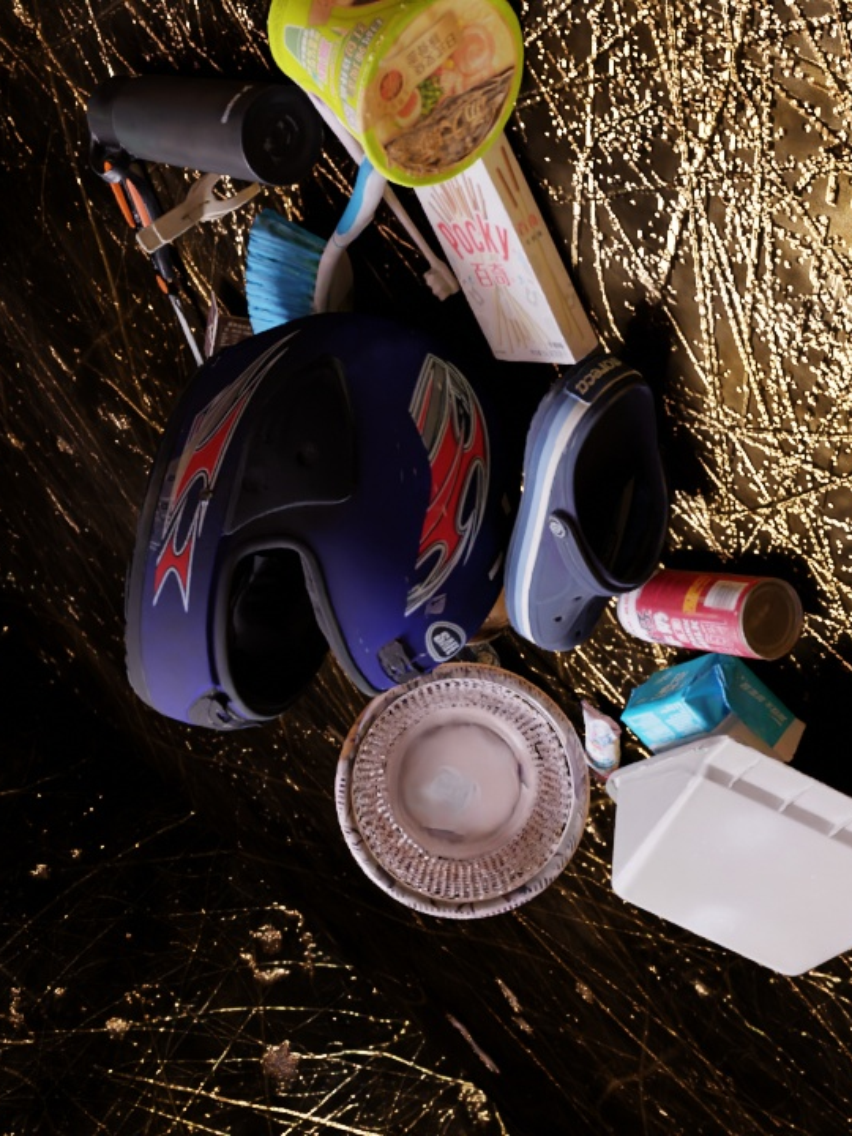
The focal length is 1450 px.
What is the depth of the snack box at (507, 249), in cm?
91.9
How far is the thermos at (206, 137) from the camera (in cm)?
107.5
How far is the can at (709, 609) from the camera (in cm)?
98.3
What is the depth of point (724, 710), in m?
1.034
